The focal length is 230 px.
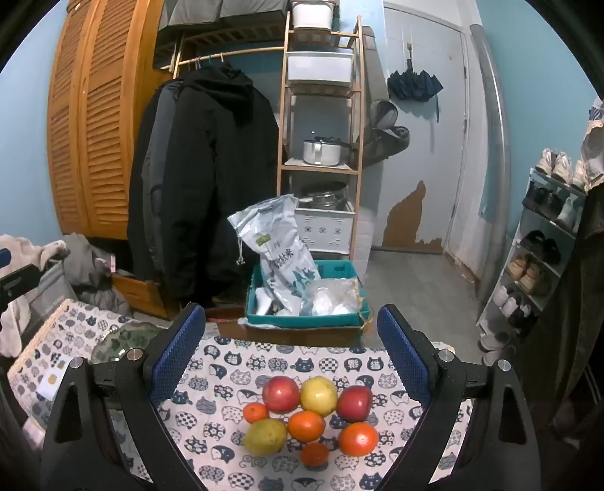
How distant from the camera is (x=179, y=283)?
690 mm

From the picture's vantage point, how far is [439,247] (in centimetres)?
169.1

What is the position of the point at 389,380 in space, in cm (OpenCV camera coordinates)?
(20.8, 28.8, 40.3)

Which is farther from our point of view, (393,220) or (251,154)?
(393,220)

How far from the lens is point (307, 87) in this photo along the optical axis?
724 millimetres

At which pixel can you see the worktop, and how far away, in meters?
(211, 434), 0.288 meters

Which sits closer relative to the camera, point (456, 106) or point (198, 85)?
point (198, 85)

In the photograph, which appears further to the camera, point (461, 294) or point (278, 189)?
point (461, 294)

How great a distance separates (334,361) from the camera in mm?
449

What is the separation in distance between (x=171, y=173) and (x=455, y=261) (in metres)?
1.941

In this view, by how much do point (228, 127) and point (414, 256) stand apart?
1626 mm

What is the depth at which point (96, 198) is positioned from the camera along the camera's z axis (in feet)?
2.403

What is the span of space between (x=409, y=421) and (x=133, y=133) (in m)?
1.107

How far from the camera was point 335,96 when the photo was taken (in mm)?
861

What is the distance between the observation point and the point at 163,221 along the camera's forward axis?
2.024ft

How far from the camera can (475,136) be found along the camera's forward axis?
1.182m

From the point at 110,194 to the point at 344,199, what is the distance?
97.2 cm

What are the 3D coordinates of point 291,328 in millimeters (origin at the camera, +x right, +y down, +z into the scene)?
(0, 233, 620)
